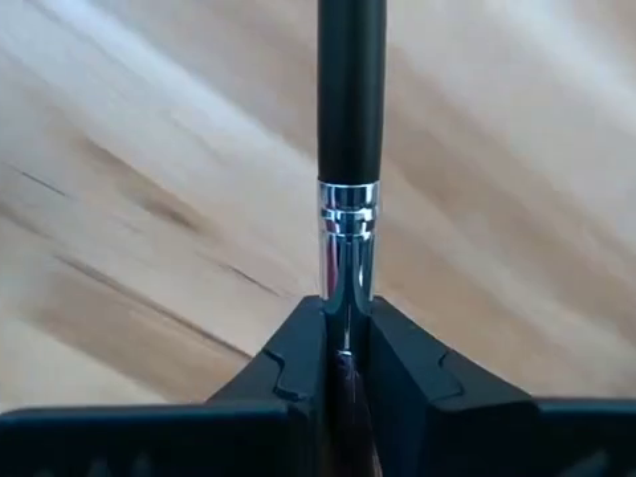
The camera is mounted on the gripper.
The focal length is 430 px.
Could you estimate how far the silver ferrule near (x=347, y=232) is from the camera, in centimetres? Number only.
8.9
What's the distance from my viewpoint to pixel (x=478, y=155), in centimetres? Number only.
17.3
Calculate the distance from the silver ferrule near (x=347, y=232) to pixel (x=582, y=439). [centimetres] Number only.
5.9
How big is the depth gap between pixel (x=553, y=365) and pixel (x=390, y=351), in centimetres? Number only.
12.6
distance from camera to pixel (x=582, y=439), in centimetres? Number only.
3.5
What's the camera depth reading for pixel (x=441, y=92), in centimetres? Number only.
16.6
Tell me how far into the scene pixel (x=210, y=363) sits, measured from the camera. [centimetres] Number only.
19.3
